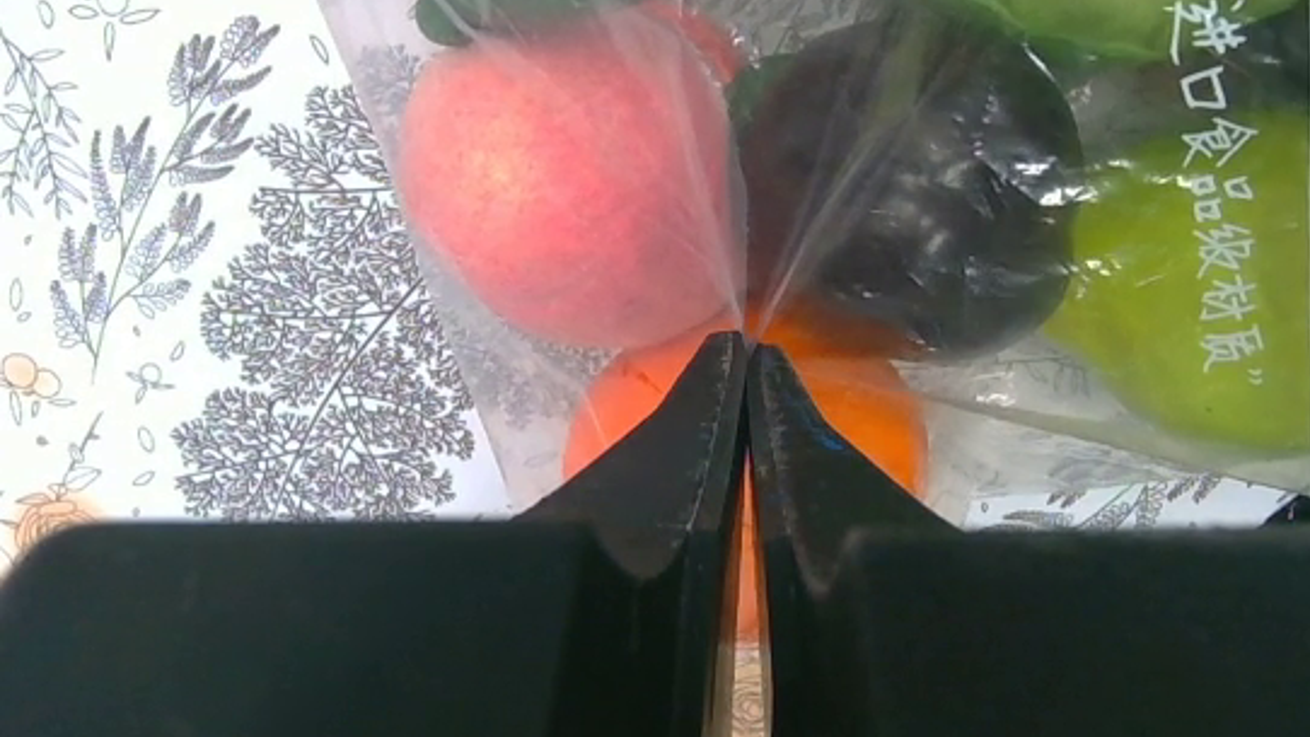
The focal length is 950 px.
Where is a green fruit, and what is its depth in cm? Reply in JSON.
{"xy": [1151, 315], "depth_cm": 16.1}
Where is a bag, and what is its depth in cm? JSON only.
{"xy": [1028, 37], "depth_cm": 15.4}
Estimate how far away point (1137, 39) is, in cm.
14.1
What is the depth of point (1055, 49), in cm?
15.2
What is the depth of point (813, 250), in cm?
16.9
